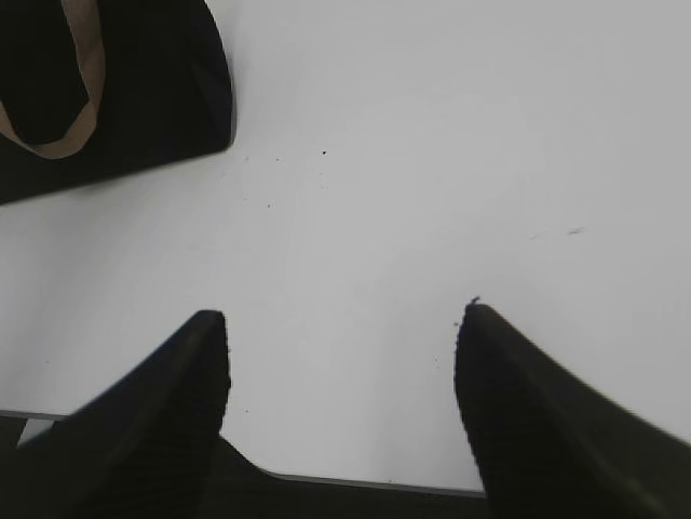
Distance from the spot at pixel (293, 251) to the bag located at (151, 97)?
184 mm
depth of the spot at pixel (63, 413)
359 mm
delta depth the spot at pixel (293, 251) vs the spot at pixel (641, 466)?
337 mm
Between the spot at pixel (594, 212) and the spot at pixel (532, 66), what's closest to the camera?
The spot at pixel (594, 212)
